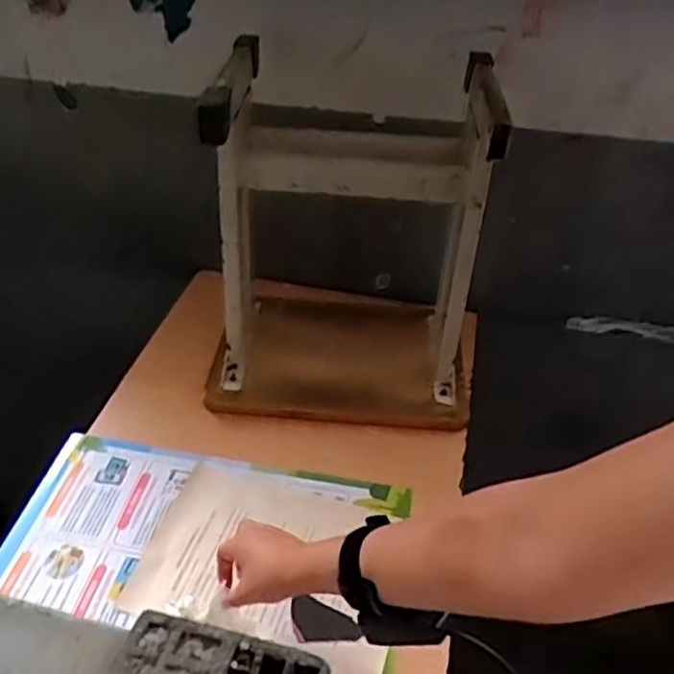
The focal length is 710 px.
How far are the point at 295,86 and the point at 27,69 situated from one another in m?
0.392

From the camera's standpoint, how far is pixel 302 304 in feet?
3.449

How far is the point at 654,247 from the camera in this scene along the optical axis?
0.971 meters

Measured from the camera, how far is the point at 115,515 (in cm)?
77.0

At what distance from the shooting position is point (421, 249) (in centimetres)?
97.2

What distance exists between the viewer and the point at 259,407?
35.15 inches

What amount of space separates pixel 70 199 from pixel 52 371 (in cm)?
41.3

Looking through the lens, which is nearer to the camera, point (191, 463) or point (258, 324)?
point (191, 463)

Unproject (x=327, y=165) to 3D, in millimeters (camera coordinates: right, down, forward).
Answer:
(-10, -185, 764)

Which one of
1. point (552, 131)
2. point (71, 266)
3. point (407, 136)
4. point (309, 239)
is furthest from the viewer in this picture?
point (71, 266)

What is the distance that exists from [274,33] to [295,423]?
1.683ft

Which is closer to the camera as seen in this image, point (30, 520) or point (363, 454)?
point (30, 520)

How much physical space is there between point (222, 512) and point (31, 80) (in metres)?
0.688

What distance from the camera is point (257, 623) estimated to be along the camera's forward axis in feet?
2.183

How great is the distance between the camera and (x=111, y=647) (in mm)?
222

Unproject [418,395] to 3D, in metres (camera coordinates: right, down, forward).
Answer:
(0.103, 0.074, 0.904)

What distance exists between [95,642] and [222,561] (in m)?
0.456

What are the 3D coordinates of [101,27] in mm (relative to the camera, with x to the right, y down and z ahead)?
(-325, -427, 978)

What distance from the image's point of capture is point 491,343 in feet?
3.690

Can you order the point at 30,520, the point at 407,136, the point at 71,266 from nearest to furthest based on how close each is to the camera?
the point at 30,520 → the point at 407,136 → the point at 71,266

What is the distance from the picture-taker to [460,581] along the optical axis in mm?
437

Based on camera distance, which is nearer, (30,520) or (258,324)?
(30,520)
